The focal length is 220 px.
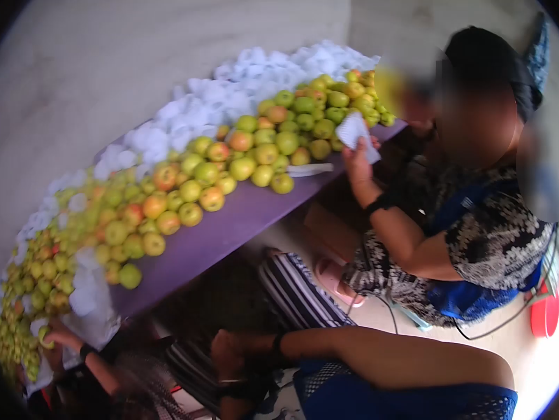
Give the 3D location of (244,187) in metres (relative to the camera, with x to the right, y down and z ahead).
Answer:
(-0.100, -0.063, 0.600)

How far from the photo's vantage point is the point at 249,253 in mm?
912

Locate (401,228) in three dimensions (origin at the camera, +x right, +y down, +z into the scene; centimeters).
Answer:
(24.3, 3.8, 37.9)

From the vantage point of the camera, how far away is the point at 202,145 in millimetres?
590

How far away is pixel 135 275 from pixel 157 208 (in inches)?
7.43

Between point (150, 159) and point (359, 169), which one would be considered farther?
point (150, 159)

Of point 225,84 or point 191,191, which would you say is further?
point 225,84

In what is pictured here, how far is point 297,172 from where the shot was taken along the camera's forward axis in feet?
2.03

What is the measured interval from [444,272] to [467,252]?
0.08m

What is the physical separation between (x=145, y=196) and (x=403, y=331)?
3.800 feet

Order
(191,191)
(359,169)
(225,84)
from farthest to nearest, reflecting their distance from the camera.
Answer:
(225,84), (191,191), (359,169)

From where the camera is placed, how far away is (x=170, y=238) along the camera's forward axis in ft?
1.74

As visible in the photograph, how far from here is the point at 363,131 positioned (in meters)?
0.41

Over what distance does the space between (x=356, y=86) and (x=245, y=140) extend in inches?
18.24

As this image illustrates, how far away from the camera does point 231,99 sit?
66.3 cm

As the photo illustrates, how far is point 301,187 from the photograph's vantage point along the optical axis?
2.000 feet

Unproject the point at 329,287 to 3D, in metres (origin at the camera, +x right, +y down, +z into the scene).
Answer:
(0.201, 0.315, 0.815)

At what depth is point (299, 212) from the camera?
2.890 ft

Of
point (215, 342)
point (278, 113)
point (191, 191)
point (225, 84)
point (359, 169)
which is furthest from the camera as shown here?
point (225, 84)

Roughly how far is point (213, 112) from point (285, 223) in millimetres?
533

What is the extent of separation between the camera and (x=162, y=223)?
0.50 meters

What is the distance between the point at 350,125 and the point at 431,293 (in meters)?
0.44

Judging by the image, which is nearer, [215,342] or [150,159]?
[215,342]
